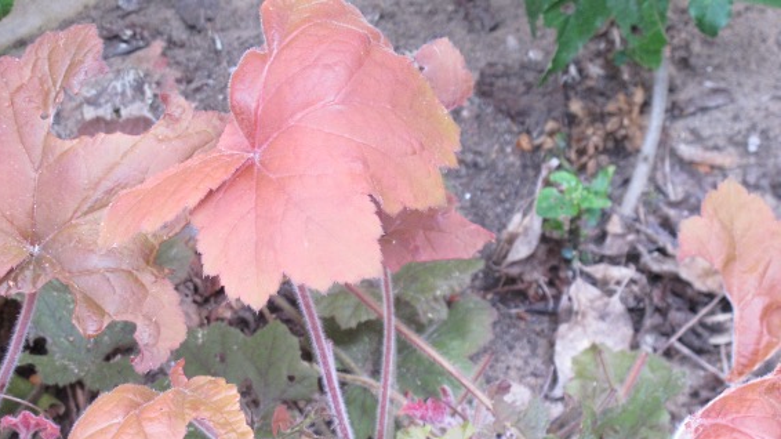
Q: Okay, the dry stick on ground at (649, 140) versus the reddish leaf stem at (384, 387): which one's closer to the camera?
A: the reddish leaf stem
